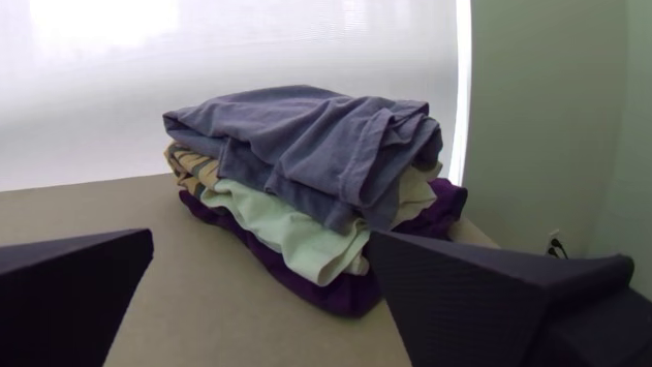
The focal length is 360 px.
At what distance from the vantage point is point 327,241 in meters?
0.286

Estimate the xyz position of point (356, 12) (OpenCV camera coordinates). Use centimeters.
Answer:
(6.7, -31.1, 60.3)

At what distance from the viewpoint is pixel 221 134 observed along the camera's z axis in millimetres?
360

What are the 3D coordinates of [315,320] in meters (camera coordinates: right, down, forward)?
(-0.005, 0.105, 0.258)

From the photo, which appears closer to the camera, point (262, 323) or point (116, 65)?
point (262, 323)

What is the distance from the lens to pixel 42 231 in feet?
1.123

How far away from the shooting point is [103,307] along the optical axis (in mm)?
70

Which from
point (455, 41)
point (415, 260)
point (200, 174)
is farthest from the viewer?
point (455, 41)

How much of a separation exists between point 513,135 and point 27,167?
1.101m

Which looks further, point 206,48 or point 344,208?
point 206,48

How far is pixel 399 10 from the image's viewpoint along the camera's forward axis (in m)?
0.628

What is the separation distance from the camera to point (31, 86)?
1.473 feet

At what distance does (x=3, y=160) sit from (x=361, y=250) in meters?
0.666

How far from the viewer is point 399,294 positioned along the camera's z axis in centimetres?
9.4

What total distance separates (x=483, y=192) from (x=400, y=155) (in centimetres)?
67.8

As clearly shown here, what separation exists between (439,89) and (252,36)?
40.9 centimetres

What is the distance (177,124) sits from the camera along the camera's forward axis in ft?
1.325

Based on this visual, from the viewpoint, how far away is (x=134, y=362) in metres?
0.203

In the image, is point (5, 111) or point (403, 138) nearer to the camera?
point (403, 138)

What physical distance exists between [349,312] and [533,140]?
85.5 centimetres

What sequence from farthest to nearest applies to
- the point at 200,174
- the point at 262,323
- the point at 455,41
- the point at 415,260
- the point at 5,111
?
the point at 455,41, the point at 5,111, the point at 200,174, the point at 262,323, the point at 415,260

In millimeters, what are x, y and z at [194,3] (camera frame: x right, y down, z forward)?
(-211, -299, 506)

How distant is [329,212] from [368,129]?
7.5cm
